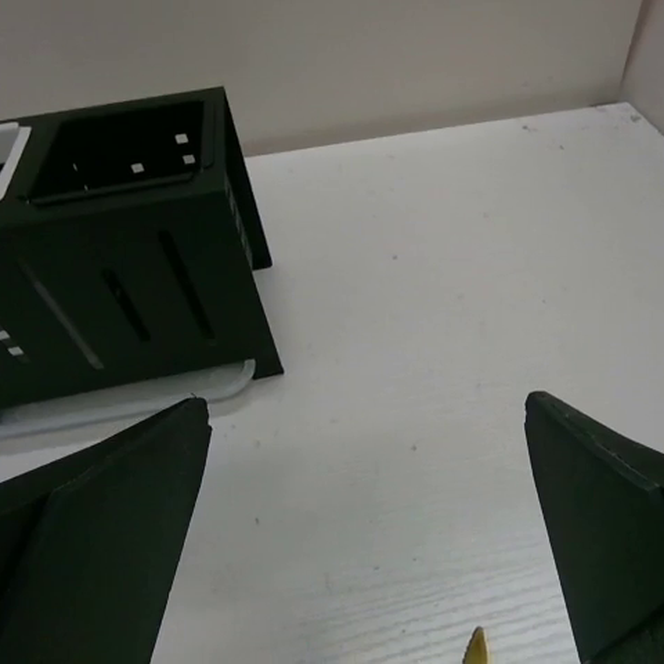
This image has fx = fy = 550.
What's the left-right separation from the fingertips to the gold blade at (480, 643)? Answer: right 4.4 centimeters
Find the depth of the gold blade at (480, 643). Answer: 22.5 centimeters
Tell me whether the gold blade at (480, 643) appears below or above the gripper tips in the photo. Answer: below
